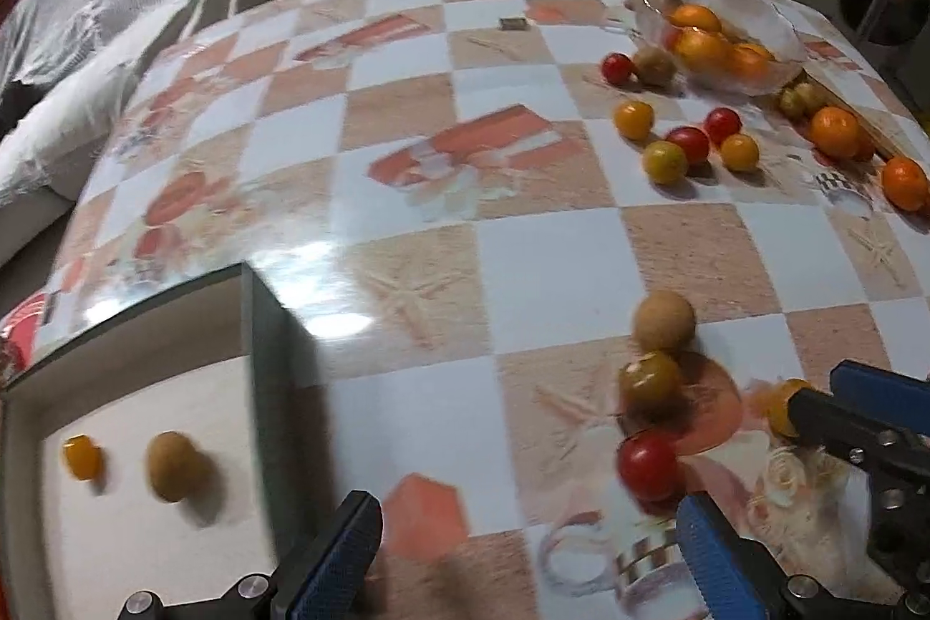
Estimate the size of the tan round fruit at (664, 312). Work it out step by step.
Actual span ≈ 2.3 cm
Endpoints: (664, 289), (664, 351)
Apparent span = 351 − 289 = 62 px
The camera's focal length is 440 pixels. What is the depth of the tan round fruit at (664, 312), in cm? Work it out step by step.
Depth = focal length × actual span ÷ apparent span = 440 × 2.3 ÷ 62 = 16.3 cm
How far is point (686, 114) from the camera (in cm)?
21.7
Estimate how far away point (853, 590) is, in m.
0.137
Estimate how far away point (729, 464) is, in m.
0.154
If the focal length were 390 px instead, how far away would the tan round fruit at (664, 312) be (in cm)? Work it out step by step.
Depth = focal length × actual span ÷ apparent span = 390 × 2.3 ÷ 62 = 14.5 cm
